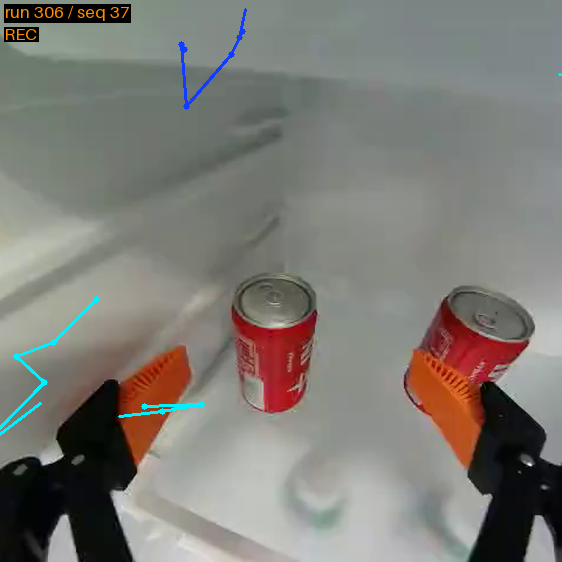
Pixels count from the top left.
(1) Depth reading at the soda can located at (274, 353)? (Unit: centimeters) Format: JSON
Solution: {"value_cm": 17.7}
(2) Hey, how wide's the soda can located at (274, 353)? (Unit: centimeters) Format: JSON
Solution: {"value_cm": 5.1}
